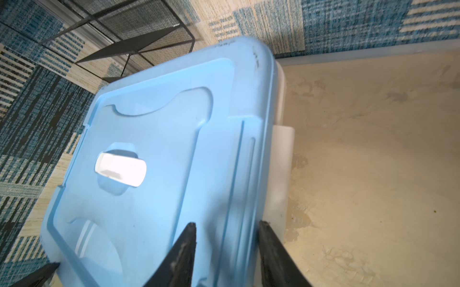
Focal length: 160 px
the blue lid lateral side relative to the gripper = Left.
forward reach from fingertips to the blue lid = 8.3 cm.
